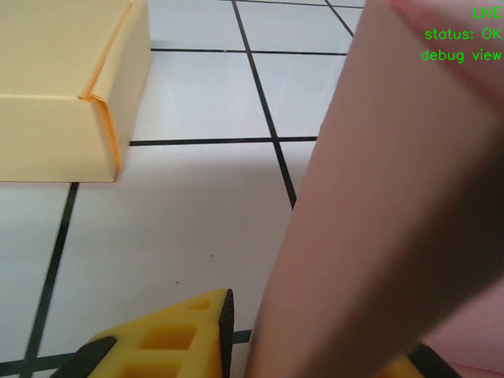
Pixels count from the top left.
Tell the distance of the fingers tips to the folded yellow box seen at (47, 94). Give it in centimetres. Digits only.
10.4
